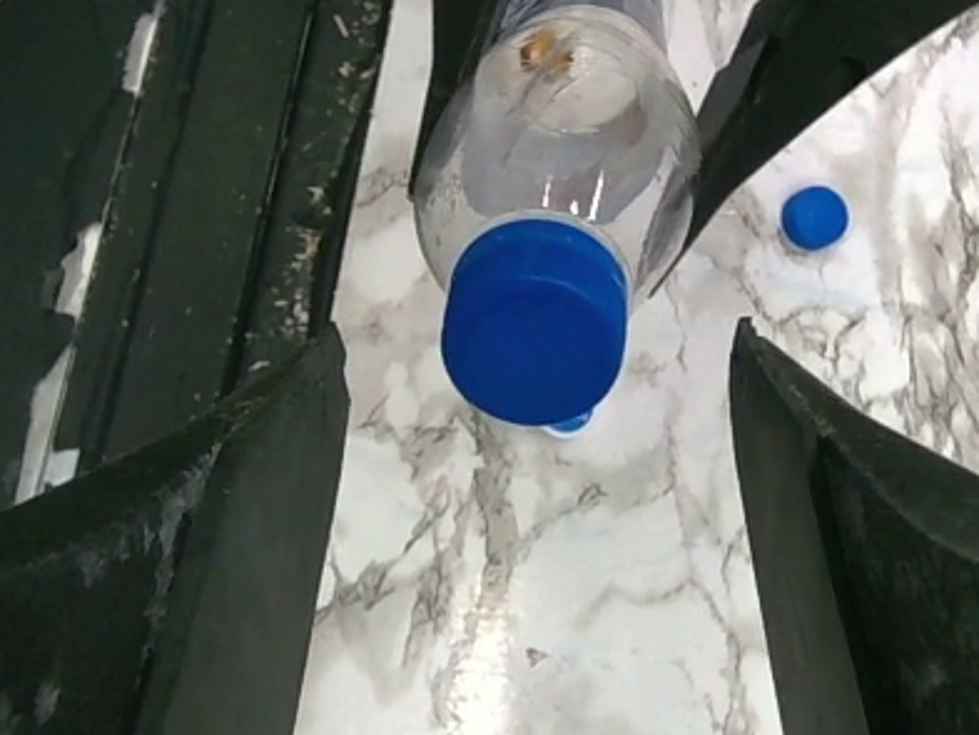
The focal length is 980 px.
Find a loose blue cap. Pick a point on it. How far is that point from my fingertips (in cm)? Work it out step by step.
Where the fingertips would meet: at (537, 361), depth ≈ 14.9 cm
Loose blue cap: at (815, 220), depth ≈ 46.7 cm
Ahead = object depth - fingertip depth = 46.7 - 14.9 = 31.8 cm
Right of the fingertips ≈ 12.0 cm
Down from the fingertips ≈ -2.5 cm
Distance = √(ahead² + right² + down²) = √(31.8² + 12.0² + (-2.5)²) = 34.1 cm
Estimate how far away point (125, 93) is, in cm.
41.3
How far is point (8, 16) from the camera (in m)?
0.41
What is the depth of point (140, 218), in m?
0.41
